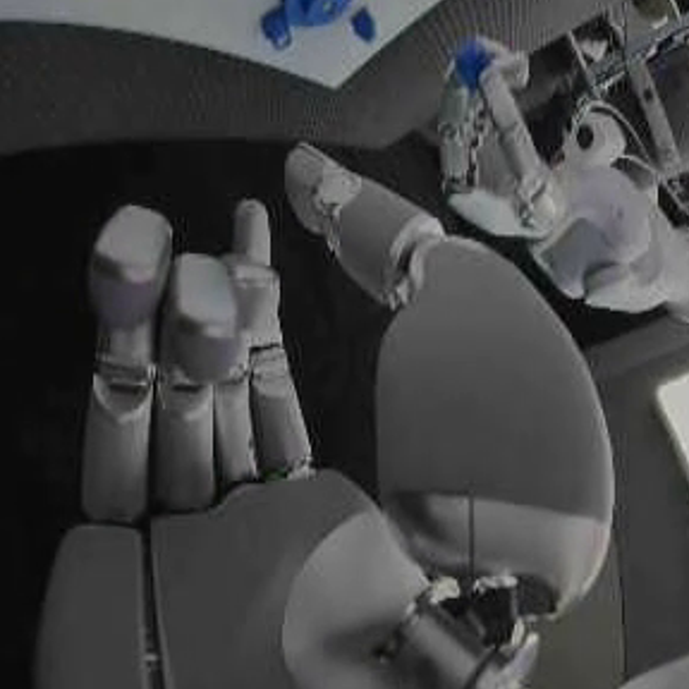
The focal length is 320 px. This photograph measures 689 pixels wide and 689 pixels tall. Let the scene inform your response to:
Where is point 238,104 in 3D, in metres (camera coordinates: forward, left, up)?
(0.281, 0.108, 0.197)

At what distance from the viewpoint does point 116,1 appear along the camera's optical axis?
0.11 meters

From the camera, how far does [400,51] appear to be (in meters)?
0.34

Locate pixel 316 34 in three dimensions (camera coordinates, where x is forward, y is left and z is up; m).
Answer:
(0.232, 0.021, 0.220)

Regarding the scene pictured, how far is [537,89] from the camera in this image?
1153 mm

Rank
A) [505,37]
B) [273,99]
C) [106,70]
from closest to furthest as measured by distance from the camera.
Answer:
1. [106,70]
2. [273,99]
3. [505,37]

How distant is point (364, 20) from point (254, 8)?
0.10 m

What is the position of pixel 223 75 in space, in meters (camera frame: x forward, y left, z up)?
(0.227, 0.104, 0.187)

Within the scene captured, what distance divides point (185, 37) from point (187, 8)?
24 millimetres

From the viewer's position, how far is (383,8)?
0.769 ft

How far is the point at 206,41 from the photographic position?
0.18 metres

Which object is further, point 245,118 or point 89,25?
point 245,118

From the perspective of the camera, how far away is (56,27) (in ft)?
0.31

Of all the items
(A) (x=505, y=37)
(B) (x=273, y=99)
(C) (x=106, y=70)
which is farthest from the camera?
(A) (x=505, y=37)

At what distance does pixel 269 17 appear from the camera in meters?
0.18

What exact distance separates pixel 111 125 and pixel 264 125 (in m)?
0.20

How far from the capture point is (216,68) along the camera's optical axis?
21.4 cm

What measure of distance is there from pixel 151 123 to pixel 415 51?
1.086 feet

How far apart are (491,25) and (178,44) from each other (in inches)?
16.71

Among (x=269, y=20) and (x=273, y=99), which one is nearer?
(x=269, y=20)

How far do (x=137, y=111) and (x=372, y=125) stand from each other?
0.46 meters

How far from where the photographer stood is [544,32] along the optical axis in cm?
41.9
